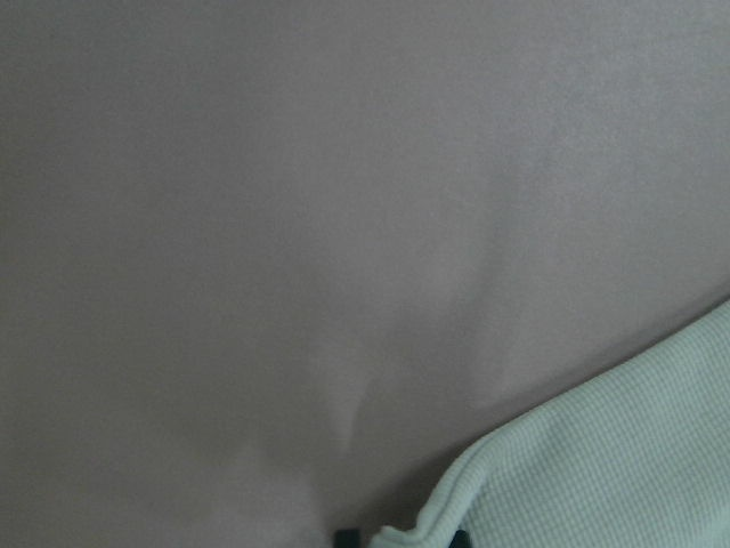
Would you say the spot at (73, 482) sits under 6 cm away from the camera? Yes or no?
no
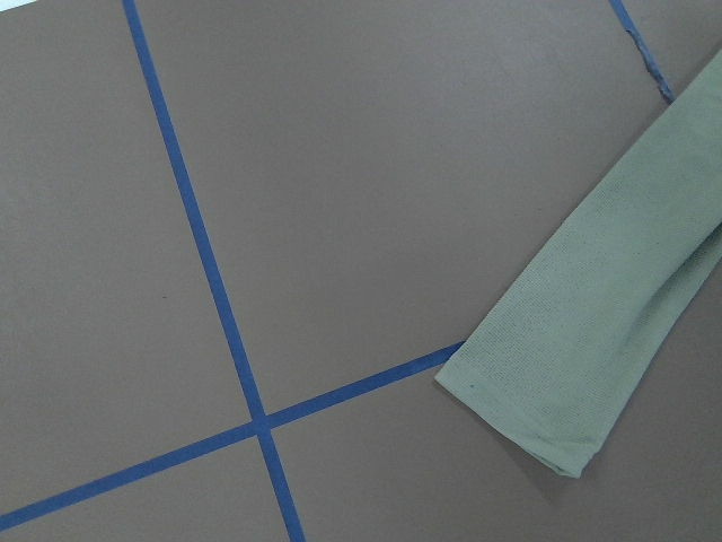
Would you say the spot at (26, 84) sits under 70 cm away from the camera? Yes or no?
yes
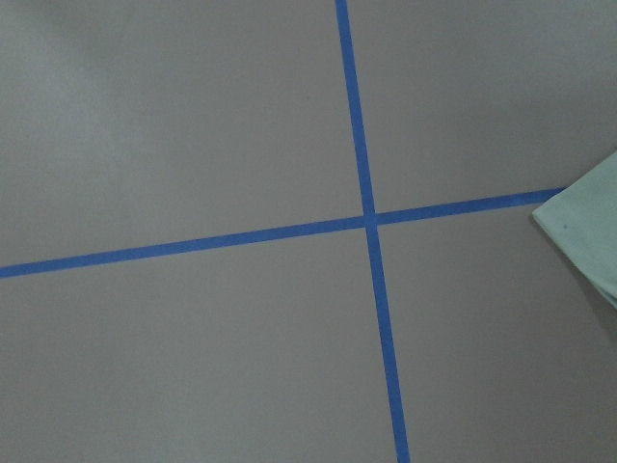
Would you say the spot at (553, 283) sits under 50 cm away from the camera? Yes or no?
yes
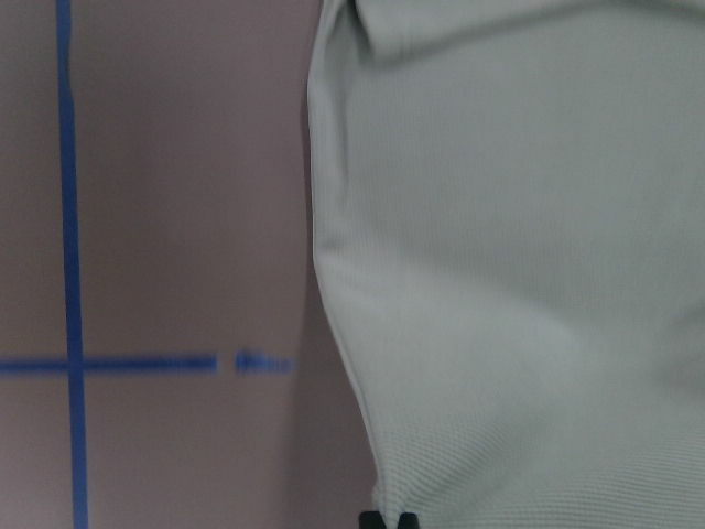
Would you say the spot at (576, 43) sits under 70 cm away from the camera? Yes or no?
yes
